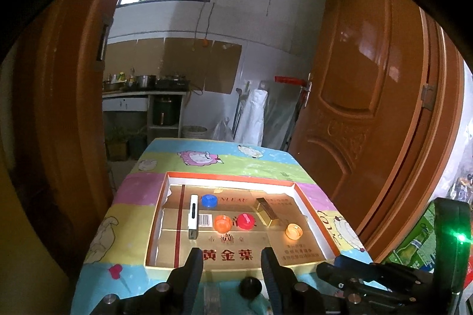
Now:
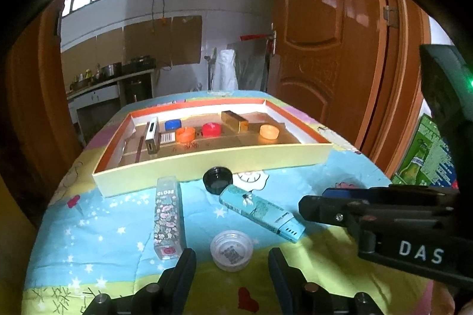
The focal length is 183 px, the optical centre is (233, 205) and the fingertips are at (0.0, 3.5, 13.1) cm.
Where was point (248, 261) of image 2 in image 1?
out of view
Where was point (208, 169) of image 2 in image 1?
[243, 278]
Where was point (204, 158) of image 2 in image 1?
[242, 273]
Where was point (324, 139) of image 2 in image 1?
[337, 247]
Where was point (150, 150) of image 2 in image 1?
[191, 236]
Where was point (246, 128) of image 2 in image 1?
[275, 224]
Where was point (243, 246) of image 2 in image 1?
out of view
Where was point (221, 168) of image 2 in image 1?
[254, 280]
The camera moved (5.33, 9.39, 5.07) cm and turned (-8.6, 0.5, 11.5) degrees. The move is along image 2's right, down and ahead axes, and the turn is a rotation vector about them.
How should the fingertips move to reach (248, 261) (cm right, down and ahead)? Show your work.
Match in image 1: out of view, so can't triangulate
Depth ~ 12.6 cm
Right of the camera ~ 1.1 cm
Down from the camera ~ 4.0 cm
From the fingertips = (right, down, depth) - fingertips = (1.1, 4.0, 12.6) - (0.0, 3.5, 13.1) = (1.1, 0.5, -0.5) cm
Is that point where the fingertips would close? yes
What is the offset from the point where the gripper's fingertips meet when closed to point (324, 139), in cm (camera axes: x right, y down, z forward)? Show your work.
Match in image 1: (337, 247)
Lens distortion: too large to triangulate
Depth ~ 22.8 cm
Right of the camera ~ 13.0 cm
Down from the camera ~ -9.5 cm
From the fingertips = (right, down, depth) - fingertips = (13.0, -9.5, 22.8) - (0.0, 3.5, 13.1) = (13.0, -13.0, 9.7) cm
Is that point where the fingertips would close? no
